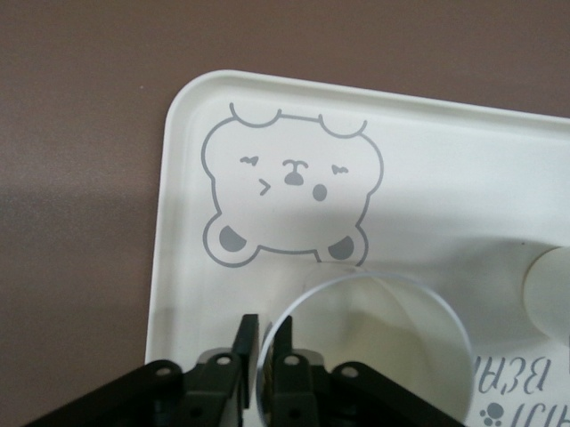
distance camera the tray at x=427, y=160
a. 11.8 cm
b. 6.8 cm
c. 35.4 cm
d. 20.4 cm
d. 20.4 cm
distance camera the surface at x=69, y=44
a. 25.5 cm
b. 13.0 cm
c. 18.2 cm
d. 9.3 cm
c. 18.2 cm
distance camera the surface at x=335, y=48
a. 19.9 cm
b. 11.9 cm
a. 19.9 cm
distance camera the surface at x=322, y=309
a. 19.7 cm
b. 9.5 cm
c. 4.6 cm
a. 19.7 cm
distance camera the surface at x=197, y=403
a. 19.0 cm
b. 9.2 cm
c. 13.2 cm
b. 9.2 cm
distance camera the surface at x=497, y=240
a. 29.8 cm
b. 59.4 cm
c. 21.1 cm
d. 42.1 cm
c. 21.1 cm
